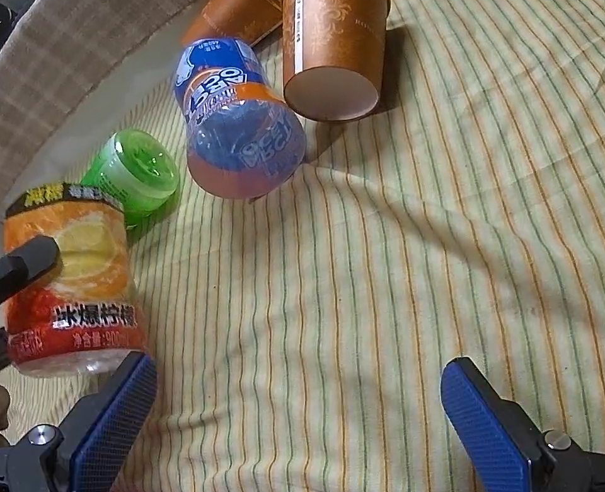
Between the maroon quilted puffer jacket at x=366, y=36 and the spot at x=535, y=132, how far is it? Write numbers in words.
not visible
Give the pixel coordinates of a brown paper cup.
x=333, y=39
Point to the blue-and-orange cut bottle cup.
x=236, y=119
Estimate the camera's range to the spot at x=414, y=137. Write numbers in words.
seven inches
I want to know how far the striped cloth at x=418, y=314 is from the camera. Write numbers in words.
six inches
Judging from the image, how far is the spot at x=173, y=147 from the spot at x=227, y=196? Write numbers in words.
five inches
